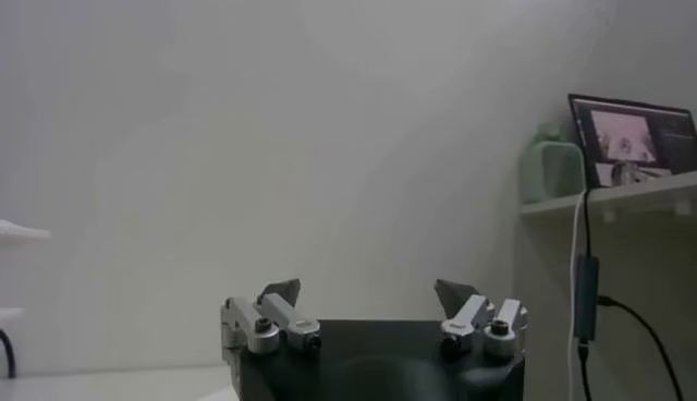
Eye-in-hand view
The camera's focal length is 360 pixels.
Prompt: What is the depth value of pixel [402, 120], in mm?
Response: about 708 mm

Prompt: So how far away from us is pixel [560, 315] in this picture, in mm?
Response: about 749 mm

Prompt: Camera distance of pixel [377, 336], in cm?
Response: about 15.4 cm

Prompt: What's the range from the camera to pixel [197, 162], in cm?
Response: about 60.5 cm

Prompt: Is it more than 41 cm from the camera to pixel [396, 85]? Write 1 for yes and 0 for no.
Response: 1

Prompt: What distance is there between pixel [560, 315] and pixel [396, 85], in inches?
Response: about 23.2 in

